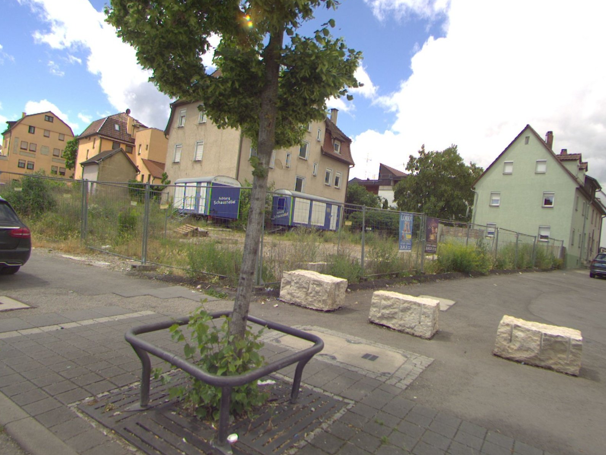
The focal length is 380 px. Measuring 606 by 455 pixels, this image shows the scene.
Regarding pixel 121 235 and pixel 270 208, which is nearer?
pixel 270 208

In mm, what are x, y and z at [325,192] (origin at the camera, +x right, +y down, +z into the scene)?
(2113, -3082, 34626)

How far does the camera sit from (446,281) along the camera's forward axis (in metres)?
11.8

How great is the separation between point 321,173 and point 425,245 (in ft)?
72.8

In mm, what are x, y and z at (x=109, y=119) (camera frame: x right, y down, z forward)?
(-30236, -16290, 61245)

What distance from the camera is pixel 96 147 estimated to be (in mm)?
58574

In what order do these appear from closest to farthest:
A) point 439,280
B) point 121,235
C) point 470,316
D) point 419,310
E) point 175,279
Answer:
1. point 419,310
2. point 470,316
3. point 175,279
4. point 439,280
5. point 121,235

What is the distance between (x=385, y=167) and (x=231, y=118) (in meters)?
63.0

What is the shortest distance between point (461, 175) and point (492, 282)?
29.1 meters

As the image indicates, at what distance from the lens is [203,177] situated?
2507 centimetres

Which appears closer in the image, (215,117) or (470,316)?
(215,117)

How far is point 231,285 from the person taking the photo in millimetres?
7644

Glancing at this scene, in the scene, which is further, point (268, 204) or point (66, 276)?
point (66, 276)

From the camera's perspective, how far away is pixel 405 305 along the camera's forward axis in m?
5.76

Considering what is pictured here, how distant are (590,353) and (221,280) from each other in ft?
21.8

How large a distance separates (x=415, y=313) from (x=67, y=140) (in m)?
84.5

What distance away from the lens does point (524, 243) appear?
77.9 feet

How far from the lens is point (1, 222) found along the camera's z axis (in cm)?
637

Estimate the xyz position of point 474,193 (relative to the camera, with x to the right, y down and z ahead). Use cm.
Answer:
(1839, -353, 3941)

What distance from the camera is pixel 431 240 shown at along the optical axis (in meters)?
12.6

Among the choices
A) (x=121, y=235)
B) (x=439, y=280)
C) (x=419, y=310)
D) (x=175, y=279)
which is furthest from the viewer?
(x=121, y=235)

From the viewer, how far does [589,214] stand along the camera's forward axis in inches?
1247

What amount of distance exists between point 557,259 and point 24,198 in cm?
3045
